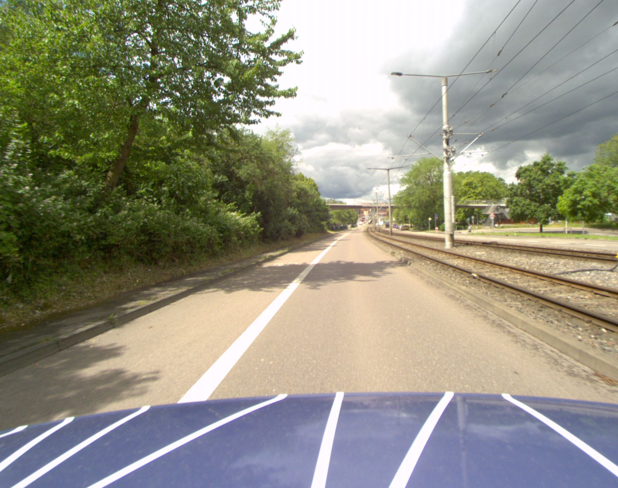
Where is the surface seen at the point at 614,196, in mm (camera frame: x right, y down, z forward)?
(27411, -4235, 26149)

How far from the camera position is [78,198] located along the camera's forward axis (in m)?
9.31

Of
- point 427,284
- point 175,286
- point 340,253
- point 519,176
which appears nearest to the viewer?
point 427,284

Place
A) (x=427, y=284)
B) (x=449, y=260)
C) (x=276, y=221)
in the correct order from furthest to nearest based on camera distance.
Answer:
(x=276, y=221) > (x=449, y=260) > (x=427, y=284)

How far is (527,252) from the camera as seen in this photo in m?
13.8

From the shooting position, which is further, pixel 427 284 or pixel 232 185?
pixel 232 185

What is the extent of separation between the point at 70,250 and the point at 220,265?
6.67 metres

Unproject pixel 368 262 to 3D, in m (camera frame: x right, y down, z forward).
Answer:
(2.88, 0.84, 14.92)

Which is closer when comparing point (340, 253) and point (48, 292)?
point (48, 292)

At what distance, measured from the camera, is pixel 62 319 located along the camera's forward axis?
21.3 feet

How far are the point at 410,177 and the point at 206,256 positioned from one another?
69.6 m

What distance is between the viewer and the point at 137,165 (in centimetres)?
1039

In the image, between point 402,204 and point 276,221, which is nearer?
point 276,221

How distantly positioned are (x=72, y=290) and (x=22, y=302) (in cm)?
111

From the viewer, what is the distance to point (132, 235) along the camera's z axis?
30.4ft

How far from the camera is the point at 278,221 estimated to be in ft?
85.6

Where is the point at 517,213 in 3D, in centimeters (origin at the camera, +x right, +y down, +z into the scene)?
(3165, -454, 4571)

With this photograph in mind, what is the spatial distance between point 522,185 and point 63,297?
2145 inches

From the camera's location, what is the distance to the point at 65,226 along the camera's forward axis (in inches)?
310

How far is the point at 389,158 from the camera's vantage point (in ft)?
64.9

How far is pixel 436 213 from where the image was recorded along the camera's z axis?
7177cm

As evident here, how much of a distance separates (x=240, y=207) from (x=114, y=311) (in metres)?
15.6

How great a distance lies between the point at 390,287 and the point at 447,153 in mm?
13953
